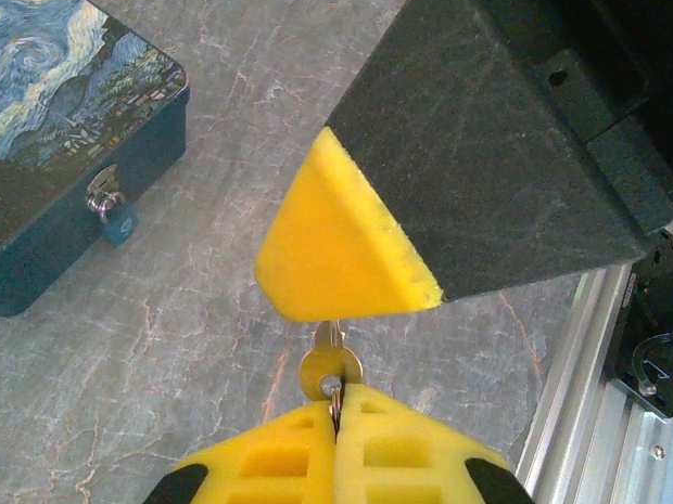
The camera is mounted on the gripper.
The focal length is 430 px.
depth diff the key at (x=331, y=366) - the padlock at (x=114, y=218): -16.3 cm
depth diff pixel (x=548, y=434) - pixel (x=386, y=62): 27.1 cm
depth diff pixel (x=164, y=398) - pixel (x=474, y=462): 19.6 cm
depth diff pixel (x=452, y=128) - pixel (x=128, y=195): -21.9 cm
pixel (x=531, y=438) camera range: 32.9 cm
